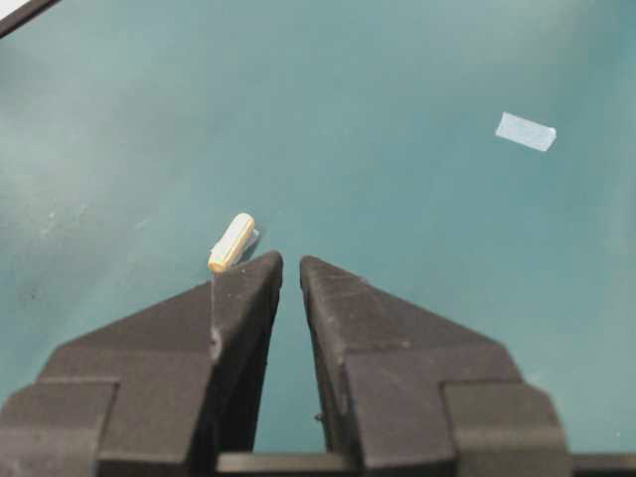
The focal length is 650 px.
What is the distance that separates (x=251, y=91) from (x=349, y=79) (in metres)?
0.051

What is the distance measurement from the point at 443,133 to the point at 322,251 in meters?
0.098

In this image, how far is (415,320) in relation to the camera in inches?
3.93

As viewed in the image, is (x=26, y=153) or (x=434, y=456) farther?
(x=26, y=153)

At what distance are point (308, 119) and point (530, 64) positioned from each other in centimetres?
14.2

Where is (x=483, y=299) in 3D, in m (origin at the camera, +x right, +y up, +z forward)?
(0.067, -0.021, 0.254)

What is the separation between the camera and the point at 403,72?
1.081 feet

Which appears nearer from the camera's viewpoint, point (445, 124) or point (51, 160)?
point (51, 160)

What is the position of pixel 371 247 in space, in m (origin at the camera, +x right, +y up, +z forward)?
(0.023, 0.000, 0.259)

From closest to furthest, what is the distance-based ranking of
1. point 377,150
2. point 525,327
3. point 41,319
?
point 41,319 < point 525,327 < point 377,150

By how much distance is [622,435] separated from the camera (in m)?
0.230

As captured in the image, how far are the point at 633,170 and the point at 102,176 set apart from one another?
0.250 metres

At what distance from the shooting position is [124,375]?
0.077 m

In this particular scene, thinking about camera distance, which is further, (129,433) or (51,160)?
(51,160)

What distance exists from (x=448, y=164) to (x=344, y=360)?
0.740 ft

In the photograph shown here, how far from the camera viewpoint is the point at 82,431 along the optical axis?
0.214 feet

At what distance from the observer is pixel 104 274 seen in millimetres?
230

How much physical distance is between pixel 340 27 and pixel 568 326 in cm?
19.2

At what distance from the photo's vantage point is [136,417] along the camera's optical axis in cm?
7.0

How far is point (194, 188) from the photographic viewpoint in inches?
10.24

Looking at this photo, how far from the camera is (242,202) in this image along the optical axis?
0.261 metres

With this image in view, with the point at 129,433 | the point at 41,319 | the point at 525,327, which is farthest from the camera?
the point at 525,327

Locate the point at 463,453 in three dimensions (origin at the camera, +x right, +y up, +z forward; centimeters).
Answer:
(1.6, -2.2, 6.9)
